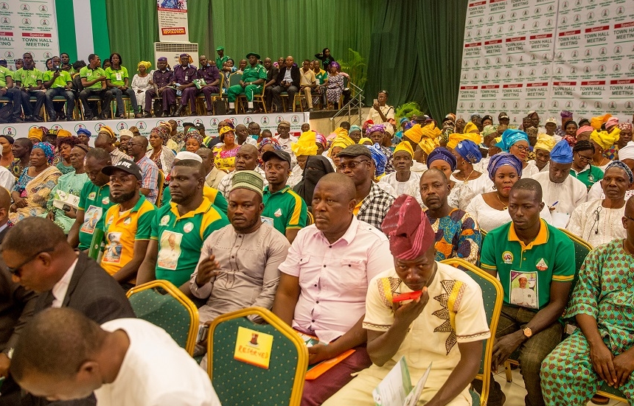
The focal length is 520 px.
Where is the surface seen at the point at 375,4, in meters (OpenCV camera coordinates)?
(2.12, -7.19, 19.14)

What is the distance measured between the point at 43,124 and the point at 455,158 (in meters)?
8.32

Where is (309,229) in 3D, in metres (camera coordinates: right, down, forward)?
(-0.04, 0.14, 2.70)

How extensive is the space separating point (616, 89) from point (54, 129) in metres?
11.7

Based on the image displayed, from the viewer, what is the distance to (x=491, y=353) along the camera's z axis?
2358mm

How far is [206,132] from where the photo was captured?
38.3ft

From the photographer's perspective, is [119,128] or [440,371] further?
[119,128]

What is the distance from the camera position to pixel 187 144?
7257 millimetres

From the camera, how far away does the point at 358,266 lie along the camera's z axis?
98.7 inches

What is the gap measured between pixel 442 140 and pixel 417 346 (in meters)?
7.22

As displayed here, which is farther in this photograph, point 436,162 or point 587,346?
point 436,162

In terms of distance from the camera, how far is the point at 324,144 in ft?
25.4

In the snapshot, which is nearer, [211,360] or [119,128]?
[211,360]

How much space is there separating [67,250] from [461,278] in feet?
4.97

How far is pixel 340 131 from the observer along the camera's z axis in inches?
324

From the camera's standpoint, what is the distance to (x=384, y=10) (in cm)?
1780

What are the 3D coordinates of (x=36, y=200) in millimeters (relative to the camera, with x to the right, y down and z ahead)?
(-2780, -21, 5176)

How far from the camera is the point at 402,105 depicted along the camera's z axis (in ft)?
56.5

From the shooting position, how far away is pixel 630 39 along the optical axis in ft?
36.7

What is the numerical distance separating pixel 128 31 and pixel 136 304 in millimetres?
14044

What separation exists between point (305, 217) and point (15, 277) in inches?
84.8

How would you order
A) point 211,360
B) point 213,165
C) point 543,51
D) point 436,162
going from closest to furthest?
point 211,360, point 436,162, point 213,165, point 543,51

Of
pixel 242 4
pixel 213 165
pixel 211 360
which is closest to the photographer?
pixel 211 360
